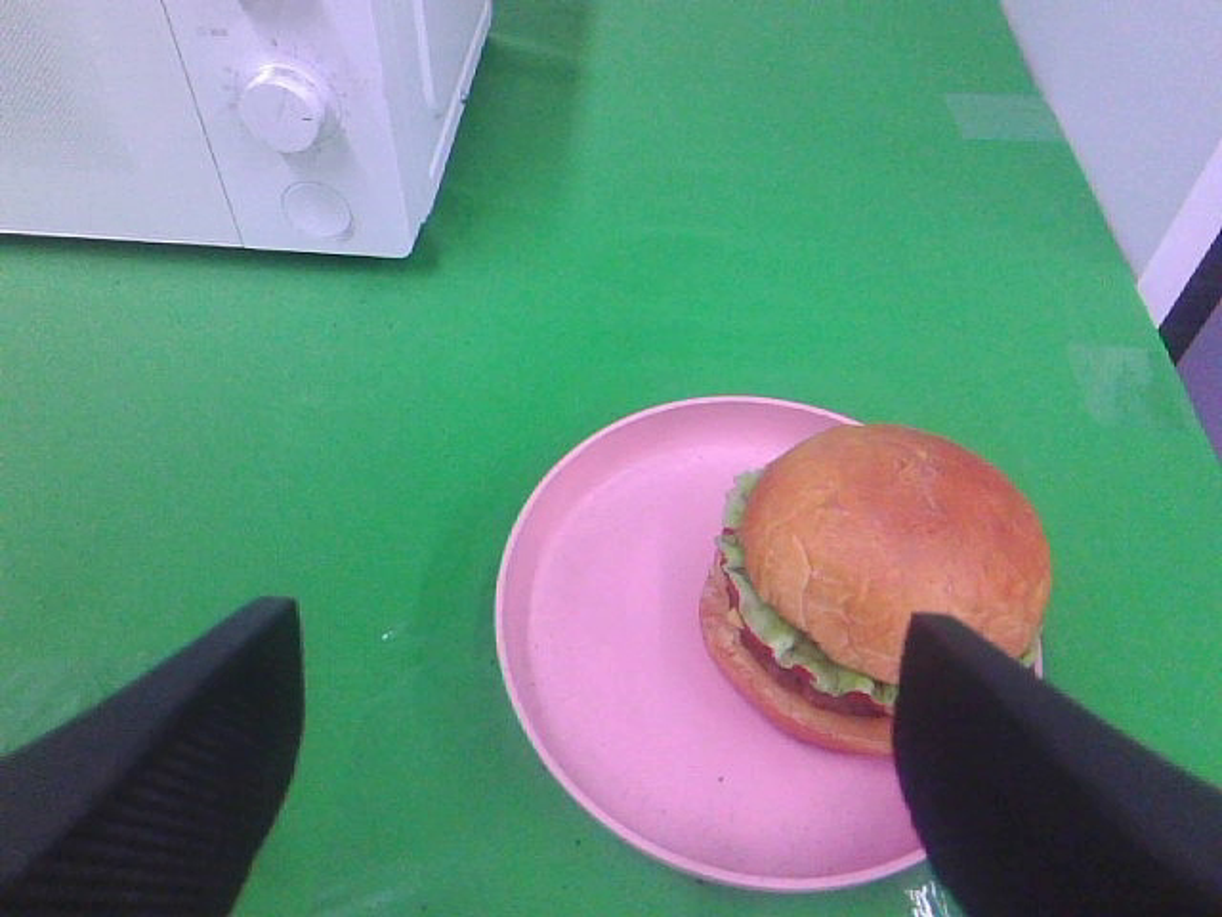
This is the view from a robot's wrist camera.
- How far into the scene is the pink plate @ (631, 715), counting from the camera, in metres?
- About 0.37 metres from the camera.
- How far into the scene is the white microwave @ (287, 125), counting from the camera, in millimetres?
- 442 millimetres, roughly.
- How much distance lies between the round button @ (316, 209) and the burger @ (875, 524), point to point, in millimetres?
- I'd say 330 millimetres.
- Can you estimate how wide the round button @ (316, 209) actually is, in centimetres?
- I'd put it at 3 centimetres.
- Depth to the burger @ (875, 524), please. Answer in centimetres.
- Depth: 32 centimetres.
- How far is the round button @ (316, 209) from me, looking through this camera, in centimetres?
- Roughly 49 centimetres from the viewpoint.
